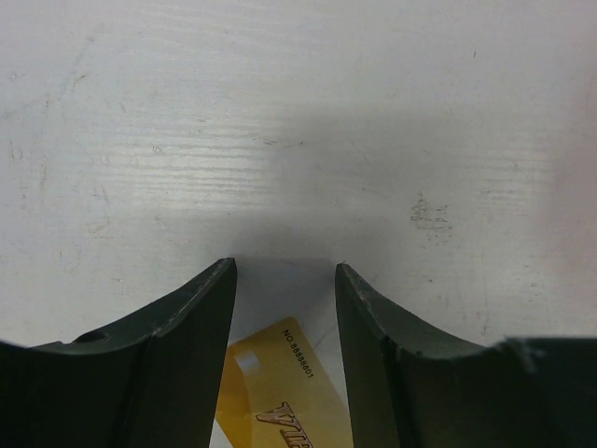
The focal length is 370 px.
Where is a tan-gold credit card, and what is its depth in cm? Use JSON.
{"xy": [278, 400], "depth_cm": 16.2}
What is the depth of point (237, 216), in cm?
15.0
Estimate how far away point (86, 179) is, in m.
0.15
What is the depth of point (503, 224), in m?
0.15
